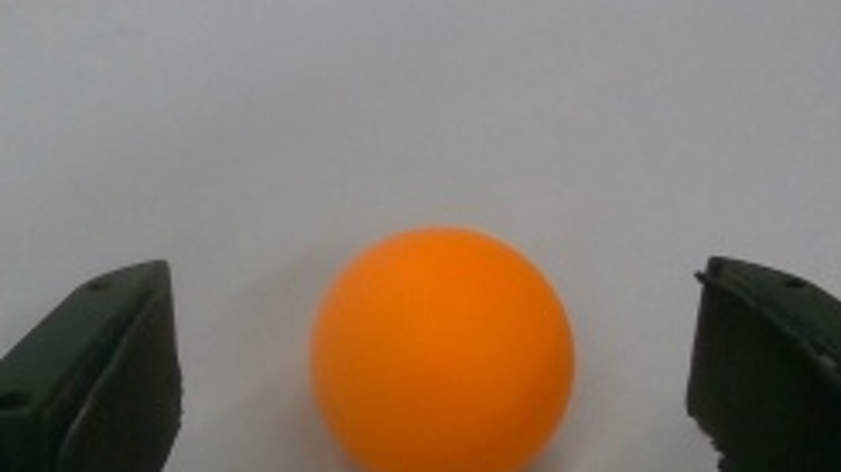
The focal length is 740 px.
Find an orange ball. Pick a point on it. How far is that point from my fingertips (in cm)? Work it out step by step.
Where the fingertips would meet: pixel (425, 309), depth: about 11.4 cm
Orange ball: pixel (442, 357), depth: about 10.0 cm
Forward = object depth - fingertip depth = 10.0 - 11.4 = -1.4 cm
Right of the fingertips: about 0.1 cm
Down from the fingertips: about 0.6 cm
Straight-line distance = sqrt(forward^2 + right^2 + down^2) = sqrt((-1.4)^2 + 0.1^2 + 0.6^2) = 1.5 cm
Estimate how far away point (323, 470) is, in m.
0.124
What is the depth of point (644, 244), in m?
0.154
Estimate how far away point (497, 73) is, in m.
0.178
